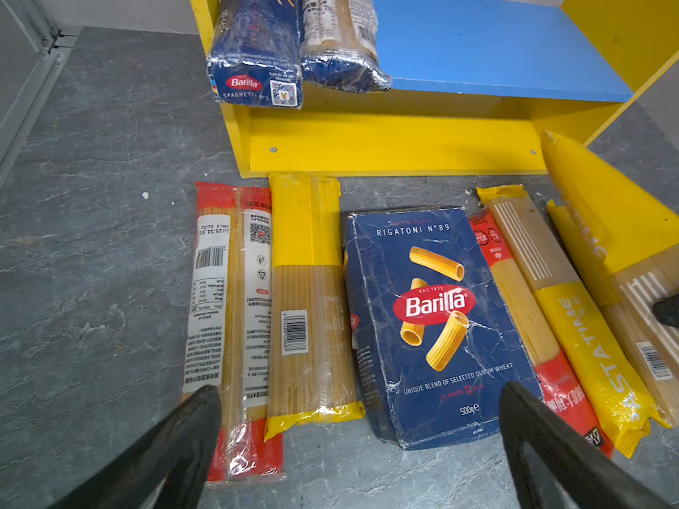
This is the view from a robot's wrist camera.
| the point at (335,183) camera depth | 376 millimetres. |
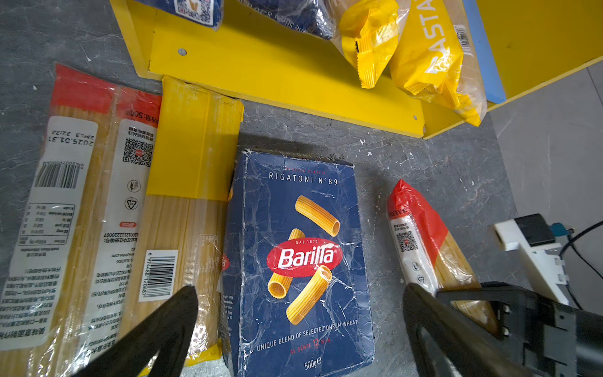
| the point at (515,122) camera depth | 618 millimetres. |
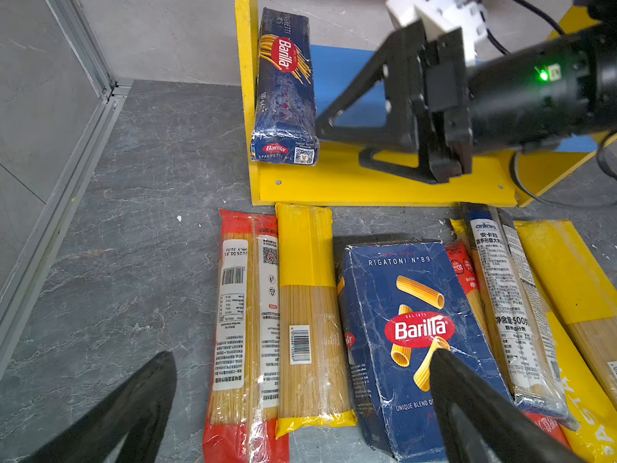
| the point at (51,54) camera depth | 418 millimetres. |
